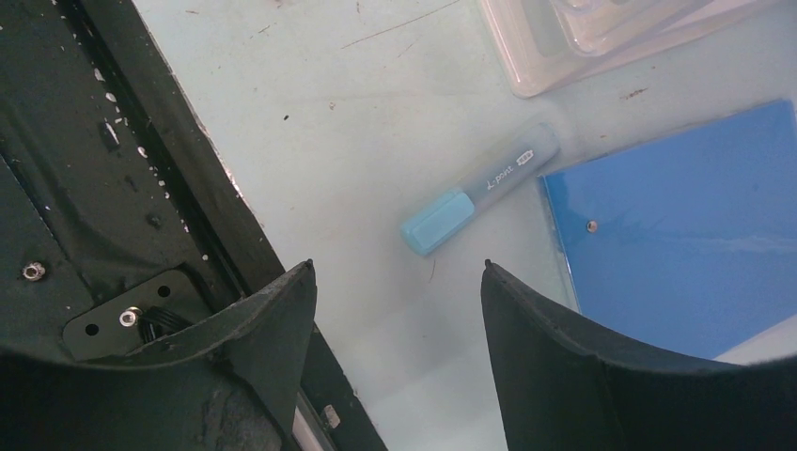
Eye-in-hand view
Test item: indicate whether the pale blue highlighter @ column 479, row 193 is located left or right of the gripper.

right

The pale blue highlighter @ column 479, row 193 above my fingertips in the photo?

yes

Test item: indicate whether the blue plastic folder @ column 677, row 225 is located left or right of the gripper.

right

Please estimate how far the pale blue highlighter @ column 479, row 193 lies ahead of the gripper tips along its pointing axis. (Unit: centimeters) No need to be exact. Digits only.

9

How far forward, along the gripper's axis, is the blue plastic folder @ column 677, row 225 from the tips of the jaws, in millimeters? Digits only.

92

